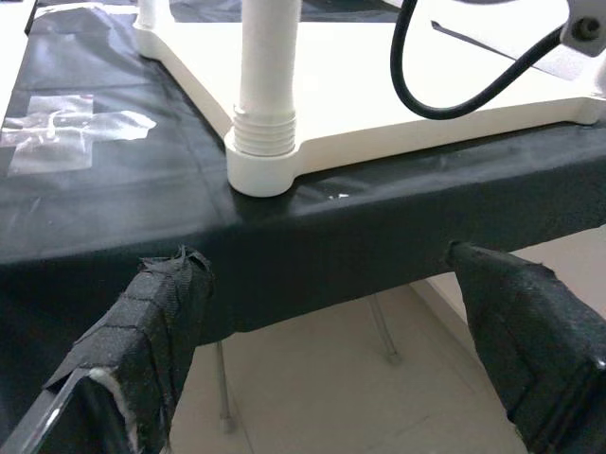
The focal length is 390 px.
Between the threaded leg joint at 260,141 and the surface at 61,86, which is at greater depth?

The surface at 61,86

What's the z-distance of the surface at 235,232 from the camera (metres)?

0.283 m

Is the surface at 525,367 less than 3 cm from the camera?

No

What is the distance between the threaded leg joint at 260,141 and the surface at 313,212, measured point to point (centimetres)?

7.3 cm

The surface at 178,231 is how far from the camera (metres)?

0.266 m

